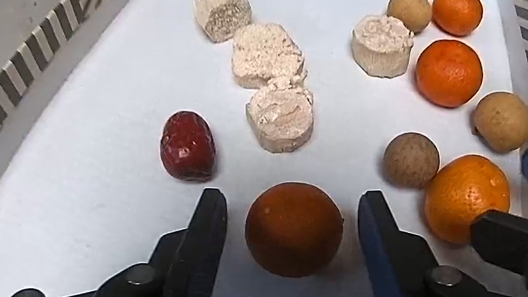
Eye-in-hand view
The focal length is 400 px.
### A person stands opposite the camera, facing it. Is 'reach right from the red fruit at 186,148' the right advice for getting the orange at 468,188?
no

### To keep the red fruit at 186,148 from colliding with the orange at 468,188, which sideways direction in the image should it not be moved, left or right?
right

